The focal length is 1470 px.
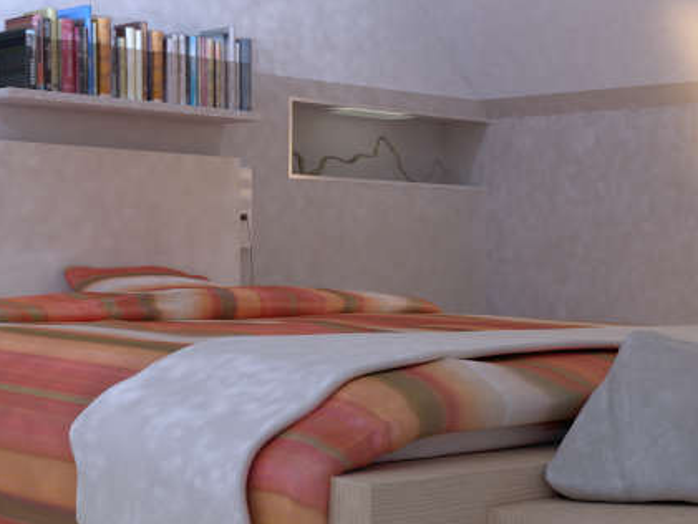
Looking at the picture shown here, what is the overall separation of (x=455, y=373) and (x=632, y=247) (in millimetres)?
3513

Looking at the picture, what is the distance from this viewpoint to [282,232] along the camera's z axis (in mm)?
5572

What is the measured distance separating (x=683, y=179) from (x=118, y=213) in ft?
6.66

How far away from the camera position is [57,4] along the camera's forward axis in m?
5.02

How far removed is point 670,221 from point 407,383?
138 inches

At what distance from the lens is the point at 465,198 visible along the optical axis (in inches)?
242

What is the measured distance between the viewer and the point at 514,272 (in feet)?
20.0

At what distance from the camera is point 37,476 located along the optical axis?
2.55 m

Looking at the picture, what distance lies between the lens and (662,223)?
5478 millimetres

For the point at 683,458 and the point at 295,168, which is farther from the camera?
the point at 295,168

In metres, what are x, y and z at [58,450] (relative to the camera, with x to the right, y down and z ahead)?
(-0.48, 0.32, 2.51)

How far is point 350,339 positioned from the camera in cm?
246

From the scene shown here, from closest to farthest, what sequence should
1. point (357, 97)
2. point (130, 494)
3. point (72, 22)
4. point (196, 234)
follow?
point (130, 494), point (72, 22), point (196, 234), point (357, 97)

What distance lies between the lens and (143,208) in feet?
16.7

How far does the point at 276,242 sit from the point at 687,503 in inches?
141

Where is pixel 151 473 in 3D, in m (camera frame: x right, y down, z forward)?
(-0.29, 0.31, 2.22)

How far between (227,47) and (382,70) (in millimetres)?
850

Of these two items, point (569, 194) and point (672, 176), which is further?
point (569, 194)

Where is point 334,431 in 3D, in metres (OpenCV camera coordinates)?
(-0.02, 0.24, 2.05)

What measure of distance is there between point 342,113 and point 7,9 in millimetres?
1510

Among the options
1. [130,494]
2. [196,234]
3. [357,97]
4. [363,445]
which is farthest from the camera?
[357,97]

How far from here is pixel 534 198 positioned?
6009 mm

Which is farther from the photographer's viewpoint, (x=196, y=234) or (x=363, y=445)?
(x=196, y=234)
